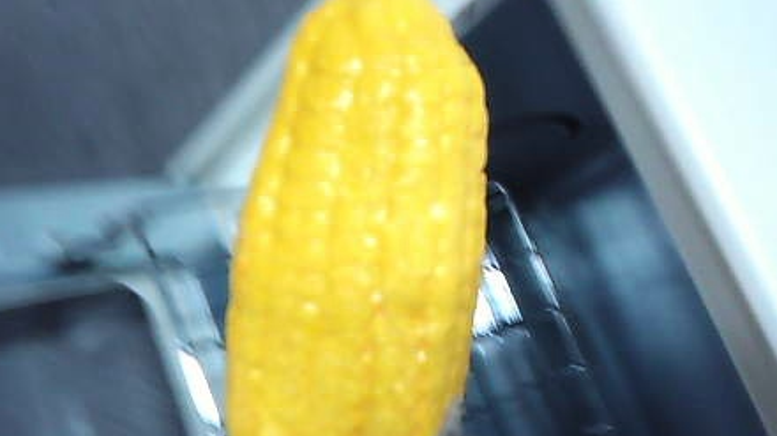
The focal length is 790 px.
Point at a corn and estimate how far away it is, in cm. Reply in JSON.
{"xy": [362, 237], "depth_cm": 10.8}
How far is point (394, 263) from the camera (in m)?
0.108
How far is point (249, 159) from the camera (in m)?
0.267
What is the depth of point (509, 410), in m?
0.378
